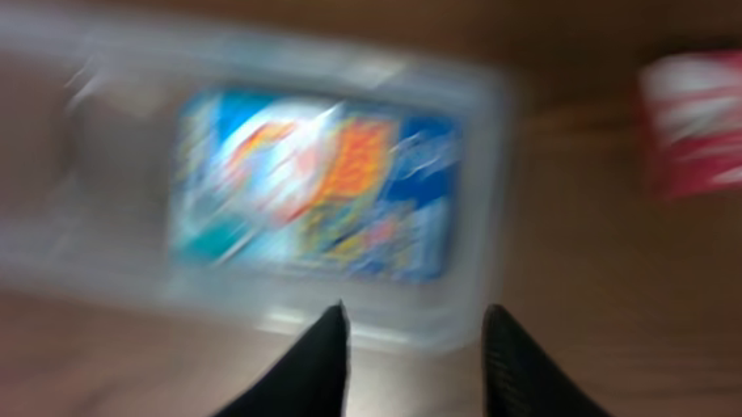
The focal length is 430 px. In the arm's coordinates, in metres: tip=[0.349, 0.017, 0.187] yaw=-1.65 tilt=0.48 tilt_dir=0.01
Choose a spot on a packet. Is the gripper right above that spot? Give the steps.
Packet: pixel (315, 185)
Spot straight below the gripper: (429, 250)
Error right in the picture ≈ -0.075 m
Error up in the picture ≈ 0.042 m
Picture right, in the arm's axes = (cos(yaw), sin(yaw)) = (cos(-1.65), sin(-1.65)) = (-0.079, -0.997)
Picture up, in the arm's axes = (-sin(yaw), cos(yaw)) = (0.997, -0.079)
Move = error right × picture right + error up × picture up = -0.075 × (-0.079, -0.997) + 0.042 × (0.997, -0.079) = (0.048, 0.071) m
Goal = tip + move = (0.349, 0.017) + (0.048, 0.071) = (0.397, 0.088) m
Length of the move = √(0.048² + 0.071²) = 0.086 m
Lined up (within 0.02 m)? 0.086 ≥ 0.02, so no
